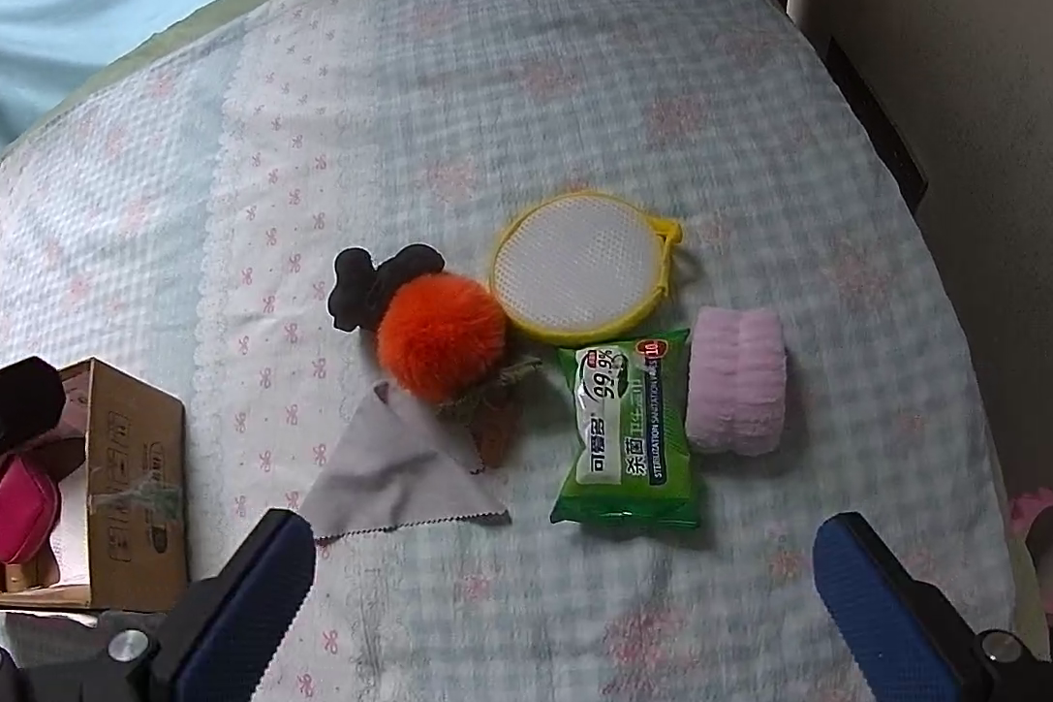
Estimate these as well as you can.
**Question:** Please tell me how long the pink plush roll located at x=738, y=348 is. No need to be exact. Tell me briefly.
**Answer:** Roughly 75mm.

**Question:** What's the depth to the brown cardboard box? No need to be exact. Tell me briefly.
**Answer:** 309mm.

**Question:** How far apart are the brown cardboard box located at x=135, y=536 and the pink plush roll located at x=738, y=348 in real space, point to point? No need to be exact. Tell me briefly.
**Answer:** My estimate is 398mm.

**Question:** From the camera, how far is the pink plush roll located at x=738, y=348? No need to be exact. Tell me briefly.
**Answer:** Somewhere near 302mm.

